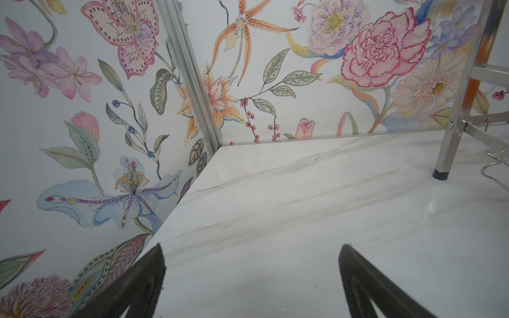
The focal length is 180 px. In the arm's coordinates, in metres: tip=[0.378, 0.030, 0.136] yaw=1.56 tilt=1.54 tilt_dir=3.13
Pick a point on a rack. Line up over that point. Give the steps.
Rack: pixel (462, 119)
Where the gripper would land: below the image
Gap right in the image ≈ 0.271 m
Gap up in the image ≈ 0.158 m
Image right, in the arm's axes = (cos(yaw), sin(yaw)) = (cos(1.56), sin(1.56)) = (0.011, 1.000)
Image up, in the arm's axes = (-sin(yaw), cos(yaw)) = (-1.000, 0.011)
Move = gap right · image right + gap up · image up = 0.271 · (0.011, 1.000) + 0.158 · (-1.000, 0.011) = (-0.155, 0.273) m
Goal = tip + move = (0.378, 0.030) + (-0.155, 0.273) = (0.223, 0.303) m
Distance to move = √((-0.155)² + 0.273²) = 0.314 m
Lined up to begin with (within 0.02 m)? 0.314 ≥ 0.02, so no
